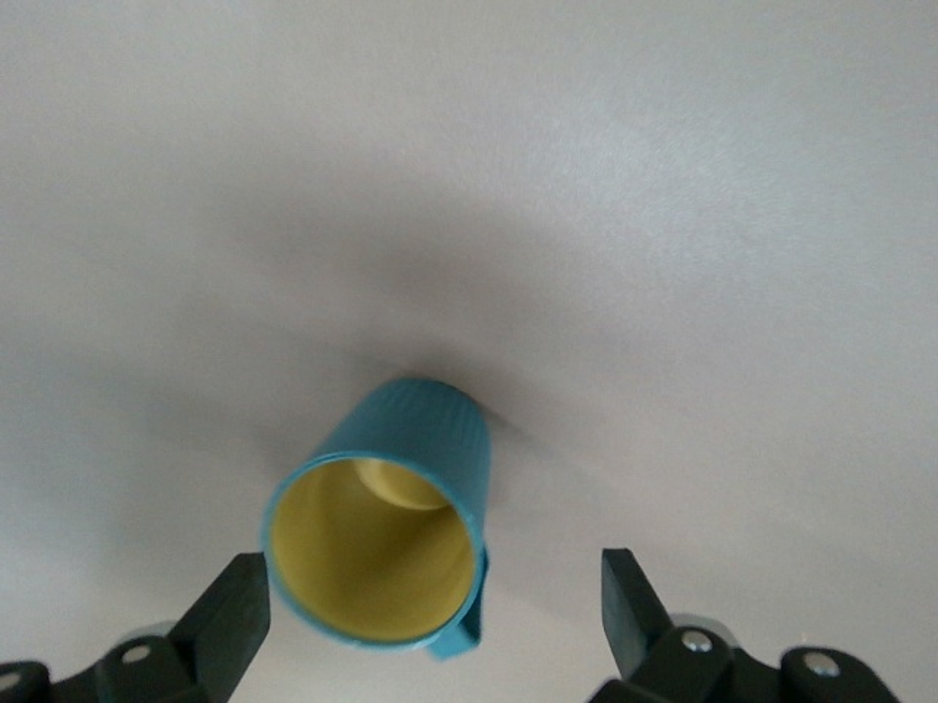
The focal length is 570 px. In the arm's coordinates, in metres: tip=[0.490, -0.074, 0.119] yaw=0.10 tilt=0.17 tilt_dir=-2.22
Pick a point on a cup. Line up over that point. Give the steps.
Cup: at (373, 541)
Going straight down, the gripper lands at: (456, 487)
Offset right in the picture ≈ -0.045 m
Offset up in the picture ≈ -0.050 m
Picture right, in the arm's axes = (cos(yaw), sin(yaw)) = (cos(0.10), sin(0.10)) = (0.995, 0.100)
Picture up, in the arm's axes = (-sin(yaw), cos(yaw)) = (-0.100, 0.995)
Move = offset right * picture right + offset up * picture up = -0.045 * (0.995, 0.100) + (-0.050) * (-0.100, 0.995) = (-0.040, -0.054) m
Target = tip + move = (0.490, -0.074) + (-0.040, -0.054) = (0.450, -0.128) m
Length of the move = sqrt((-0.040)^2 + (-0.054)^2) = 0.067 m
Lined up already (within 0.02 m)? 0.067 >= 0.02, so no
